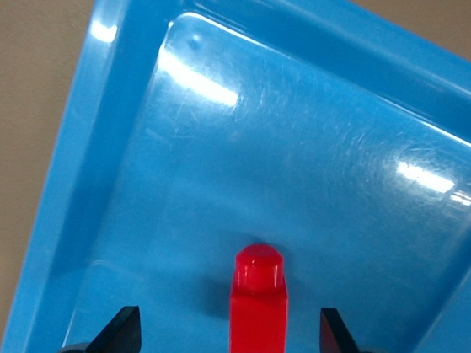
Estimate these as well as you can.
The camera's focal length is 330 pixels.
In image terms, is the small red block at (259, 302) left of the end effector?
no
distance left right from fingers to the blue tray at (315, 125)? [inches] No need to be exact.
2 inches right
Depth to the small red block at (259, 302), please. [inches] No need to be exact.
7 inches
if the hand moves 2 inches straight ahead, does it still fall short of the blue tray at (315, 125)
no
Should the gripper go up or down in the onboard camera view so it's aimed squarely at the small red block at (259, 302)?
up
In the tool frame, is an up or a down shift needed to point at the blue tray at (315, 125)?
up
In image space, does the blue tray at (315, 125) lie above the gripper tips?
yes
